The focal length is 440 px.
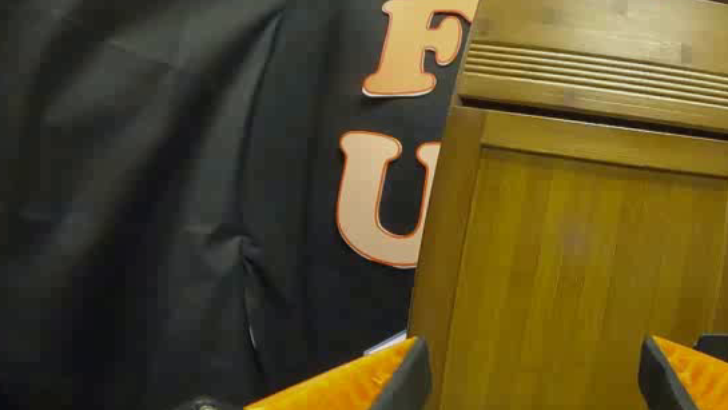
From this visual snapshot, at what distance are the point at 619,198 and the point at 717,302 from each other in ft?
0.445

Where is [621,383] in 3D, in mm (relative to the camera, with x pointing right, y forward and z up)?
(191, 284, -183)

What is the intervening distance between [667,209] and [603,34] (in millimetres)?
187

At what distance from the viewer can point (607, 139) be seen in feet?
0.955

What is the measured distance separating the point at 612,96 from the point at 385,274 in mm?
767

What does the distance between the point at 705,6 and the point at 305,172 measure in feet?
3.142

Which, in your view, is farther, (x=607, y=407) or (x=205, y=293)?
(x=205, y=293)

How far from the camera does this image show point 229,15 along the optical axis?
0.942 m

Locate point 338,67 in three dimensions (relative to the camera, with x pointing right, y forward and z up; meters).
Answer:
(-0.081, 1.044, 0.383)

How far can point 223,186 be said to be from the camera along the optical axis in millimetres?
1009

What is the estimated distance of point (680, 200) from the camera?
0.881ft

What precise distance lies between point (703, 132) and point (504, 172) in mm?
177

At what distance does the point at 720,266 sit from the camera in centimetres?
25.2

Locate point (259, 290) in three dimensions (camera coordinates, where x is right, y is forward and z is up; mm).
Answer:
(-282, 1072, -249)

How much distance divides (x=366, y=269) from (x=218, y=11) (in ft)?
2.529

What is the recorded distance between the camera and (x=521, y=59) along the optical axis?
0.330m

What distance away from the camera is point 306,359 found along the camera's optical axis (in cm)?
112.6

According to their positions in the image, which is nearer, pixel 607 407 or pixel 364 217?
pixel 607 407

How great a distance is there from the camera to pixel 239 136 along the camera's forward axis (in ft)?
3.388

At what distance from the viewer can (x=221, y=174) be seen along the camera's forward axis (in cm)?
100.0

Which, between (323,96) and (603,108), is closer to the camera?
(603,108)
